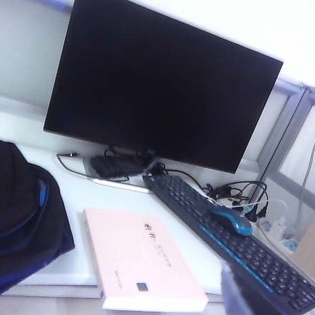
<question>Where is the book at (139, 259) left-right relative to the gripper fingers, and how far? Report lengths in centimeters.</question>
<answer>2.0 centimetres right</answer>
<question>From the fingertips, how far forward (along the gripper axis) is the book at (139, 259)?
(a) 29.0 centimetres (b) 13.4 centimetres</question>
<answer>(a)</answer>
